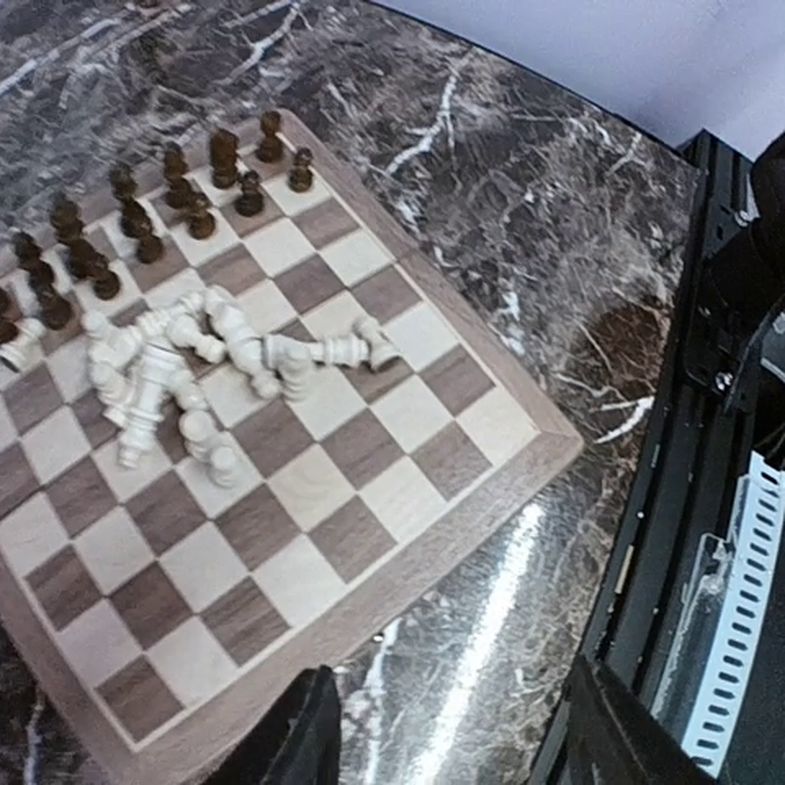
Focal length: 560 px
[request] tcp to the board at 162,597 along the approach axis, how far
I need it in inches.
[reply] That'd be 3.7 inches.
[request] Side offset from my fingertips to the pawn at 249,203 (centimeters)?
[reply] 10.9 centimeters left to line up with the pawn at 249,203.
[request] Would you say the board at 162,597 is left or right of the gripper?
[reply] Easy: left.
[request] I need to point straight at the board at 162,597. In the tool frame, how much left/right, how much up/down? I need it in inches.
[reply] The alignment correction needed for the board at 162,597 in the gripper frame is 4.8 inches left and 3.1 inches down.
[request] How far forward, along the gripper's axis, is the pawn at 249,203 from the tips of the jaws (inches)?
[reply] The pawn at 249,203: 9.4 inches.
